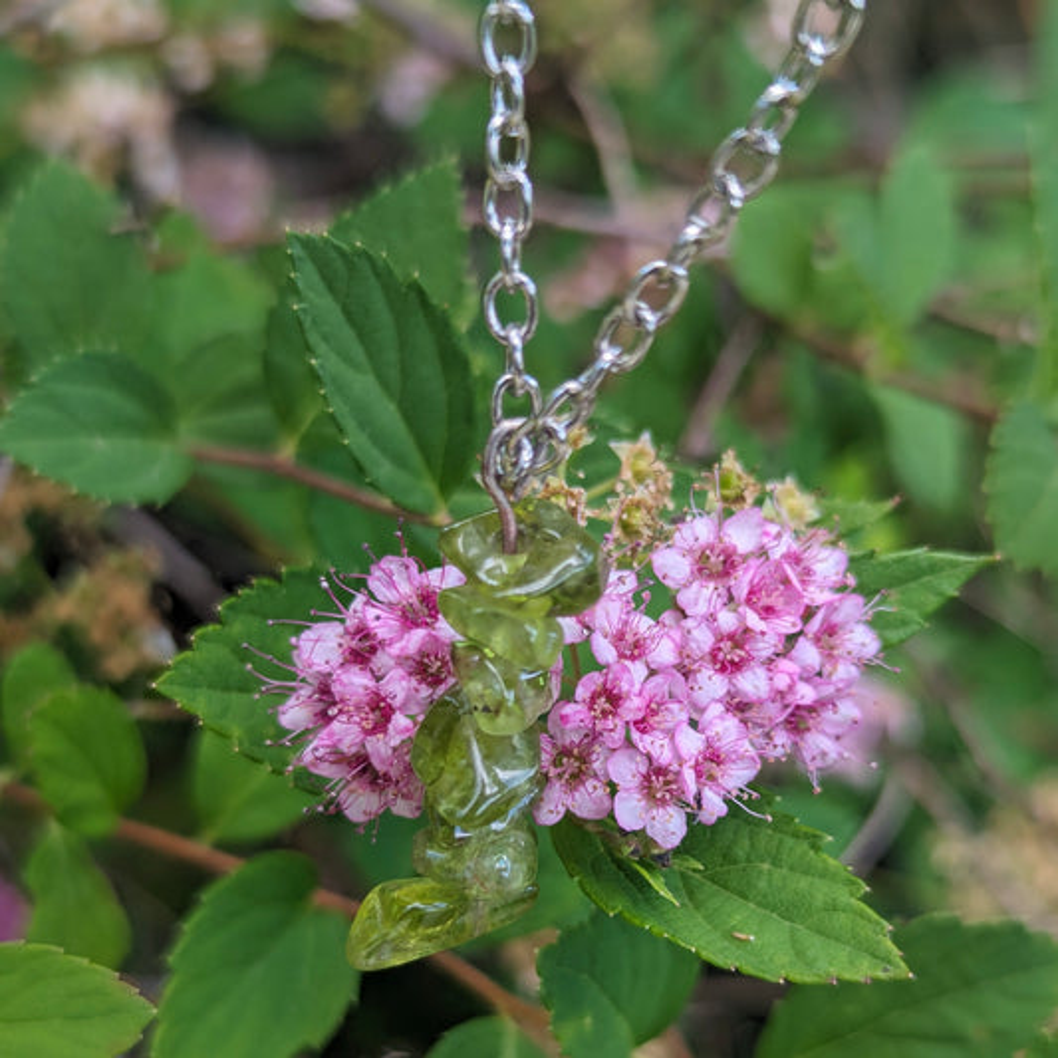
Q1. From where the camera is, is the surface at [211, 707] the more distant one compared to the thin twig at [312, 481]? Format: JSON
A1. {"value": false}

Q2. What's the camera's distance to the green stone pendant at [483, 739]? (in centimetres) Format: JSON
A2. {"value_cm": 11}

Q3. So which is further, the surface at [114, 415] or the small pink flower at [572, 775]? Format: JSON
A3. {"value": "surface at [114, 415]"}

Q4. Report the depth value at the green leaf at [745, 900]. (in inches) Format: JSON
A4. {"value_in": 4}

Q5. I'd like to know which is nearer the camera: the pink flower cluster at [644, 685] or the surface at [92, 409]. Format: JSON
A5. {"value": "pink flower cluster at [644, 685]"}

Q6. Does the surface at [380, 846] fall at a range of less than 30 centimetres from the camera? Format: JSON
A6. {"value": true}

